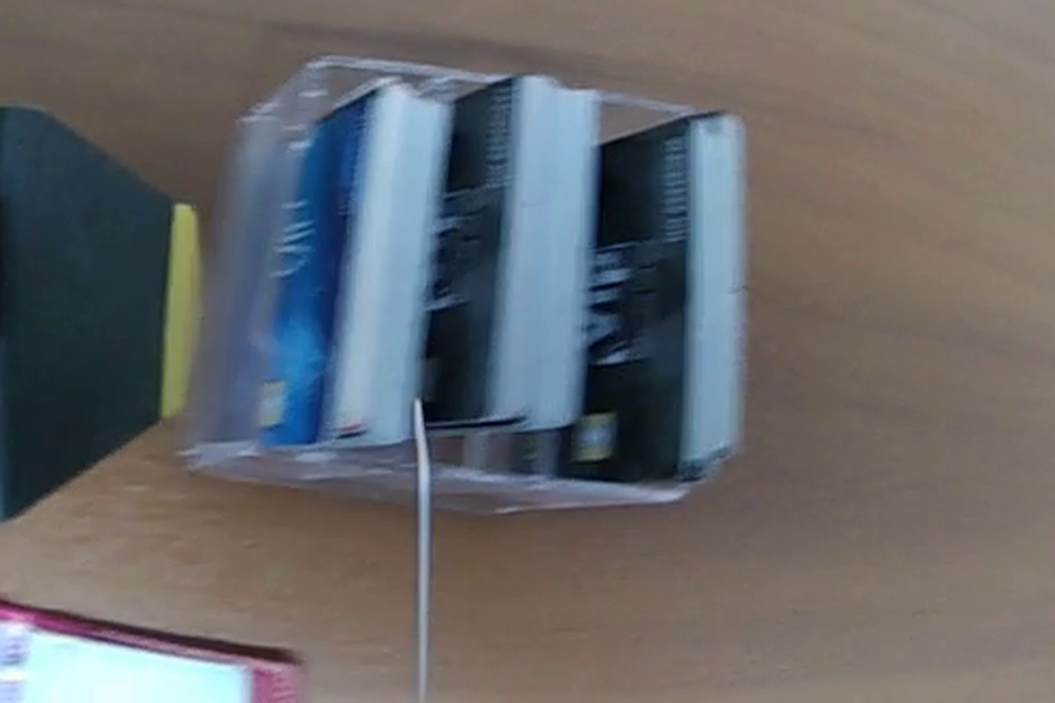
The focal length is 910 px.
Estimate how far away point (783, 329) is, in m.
0.302
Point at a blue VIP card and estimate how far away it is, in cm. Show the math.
Pixel: (322, 203)
Edges: (282, 444), (339, 108)
Size in pixels = sqrt((339 - 282)^2 + (444 - 108)^2) = 341 px
True size ≈ 8.7 cm
Depth = focal length * true size / size in pixels = 910 * 8.7 / 341 = 23.2 cm
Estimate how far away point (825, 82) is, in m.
0.339
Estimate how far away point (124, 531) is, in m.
0.231
